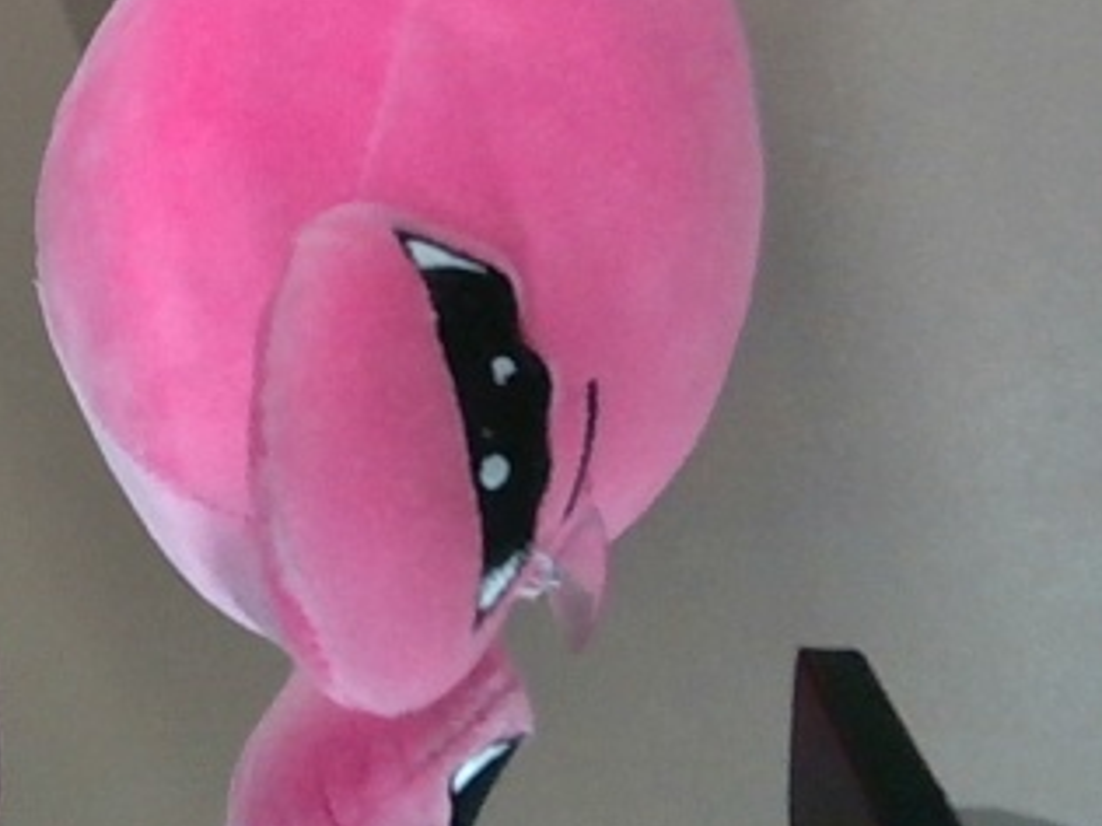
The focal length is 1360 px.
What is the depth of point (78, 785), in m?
0.455
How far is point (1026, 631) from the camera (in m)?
0.359
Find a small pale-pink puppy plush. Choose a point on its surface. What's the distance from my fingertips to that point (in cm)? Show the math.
Where the fingertips would meet: pixel (394, 730), depth ≈ 16.4 cm
Small pale-pink puppy plush: pixel (449, 306), depth ≈ 17.4 cm
Ahead = object depth - fingertip depth = 17.4 - 16.4 = 1.0 cm
Right of the fingertips ≈ 0.7 cm
Down from the fingertips ≈ -5.1 cm
Total distance = sqrt(ahead^2 + right^2 + down^2) = sqrt(1.0^2 + 0.7^2 + (-5.1)^2) = 5.2 cm
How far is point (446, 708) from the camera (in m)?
0.199
